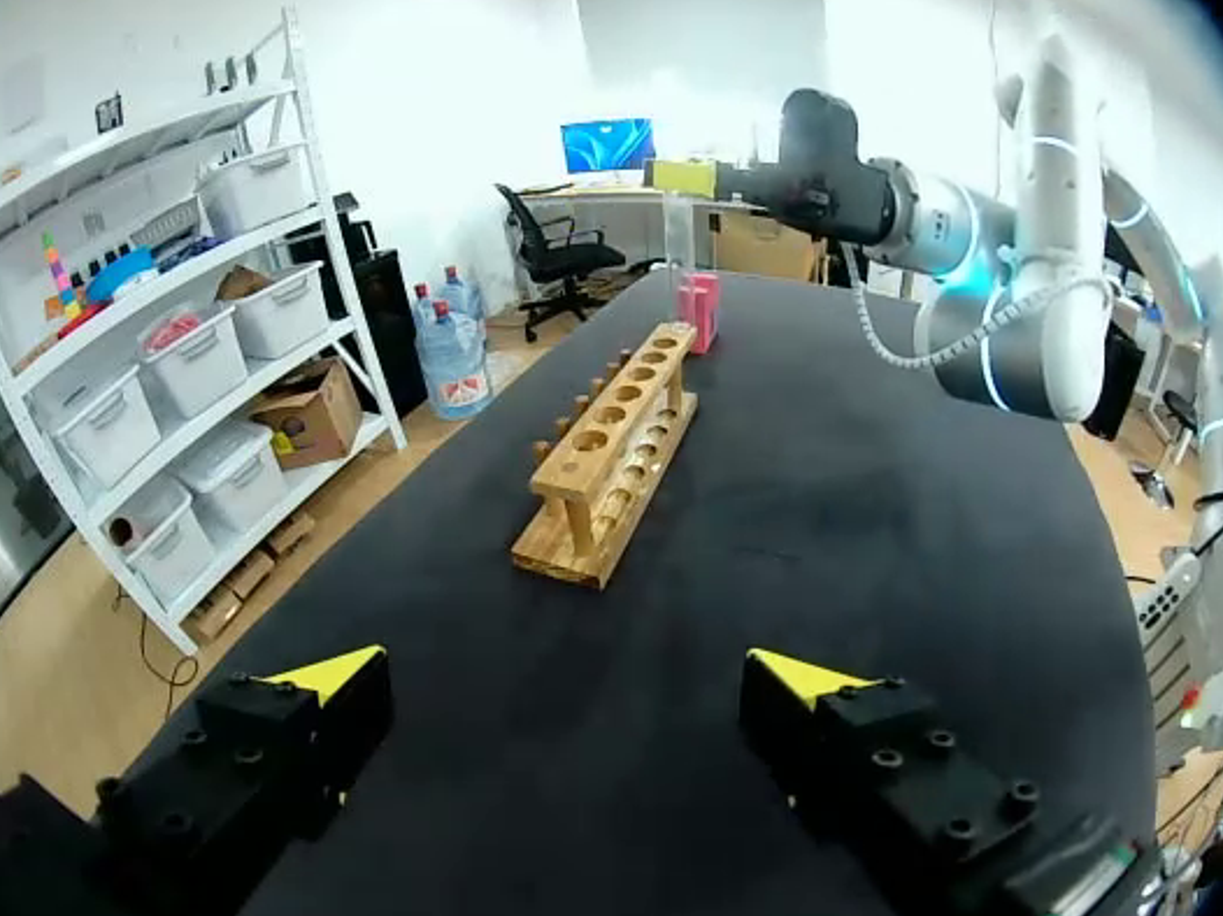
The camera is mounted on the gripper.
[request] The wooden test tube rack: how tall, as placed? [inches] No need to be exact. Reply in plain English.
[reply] In this pose, the height of the wooden test tube rack is 3 inches.
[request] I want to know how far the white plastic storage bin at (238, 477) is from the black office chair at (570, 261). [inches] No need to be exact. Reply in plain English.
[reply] In the real scene, the white plastic storage bin at (238, 477) and the black office chair at (570, 261) are separated by 69 inches, point to point.
